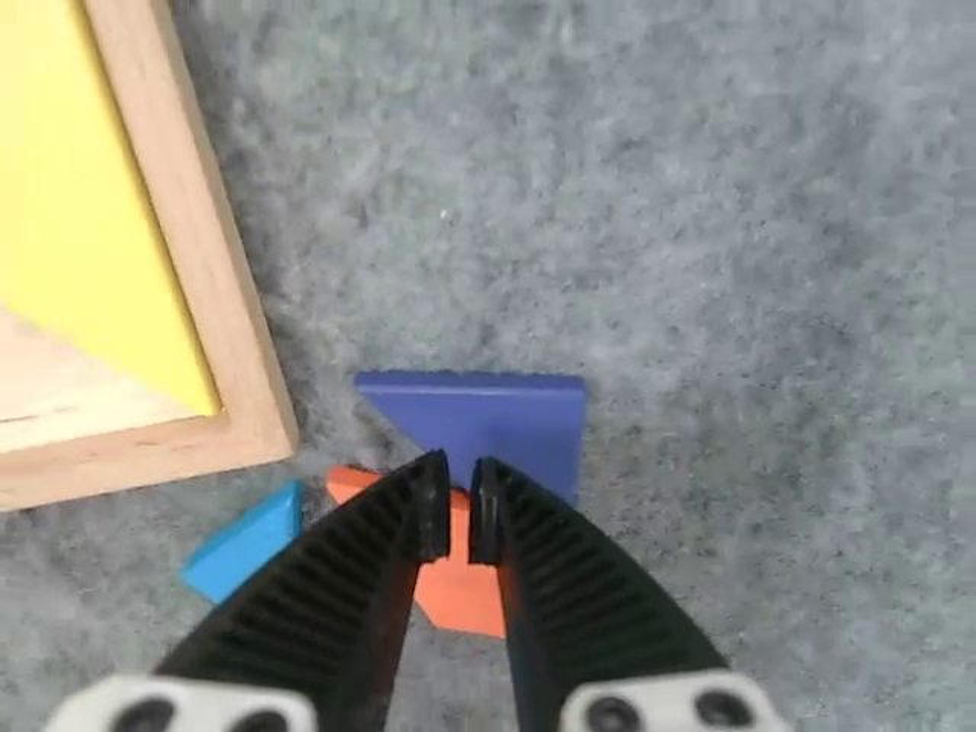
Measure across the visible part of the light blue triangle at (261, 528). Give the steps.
Physical span: about 3.3 cm
Opposite edges: (194, 587), (302, 493)
Apparent span = sqrt((302 - 194)^2 + (587 - 493)^2) = 143 px
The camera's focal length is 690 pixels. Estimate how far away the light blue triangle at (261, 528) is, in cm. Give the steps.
Distance from the camera = focal length * physical span / apparent span = 690 * 3.3 / 143 = 15.9 cm
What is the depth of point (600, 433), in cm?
15.8
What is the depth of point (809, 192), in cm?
14.1
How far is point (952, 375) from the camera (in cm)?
16.2
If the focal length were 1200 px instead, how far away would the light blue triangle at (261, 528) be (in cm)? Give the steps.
Distance from the camera = focal length * physical span / apparent span = 1200 * 3.3 / 143 = 27.7 cm
